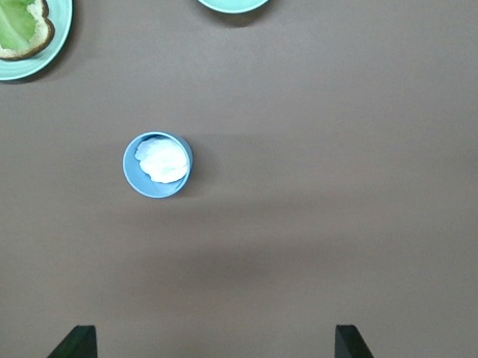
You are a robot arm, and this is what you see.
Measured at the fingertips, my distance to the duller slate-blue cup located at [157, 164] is sixteen inches.
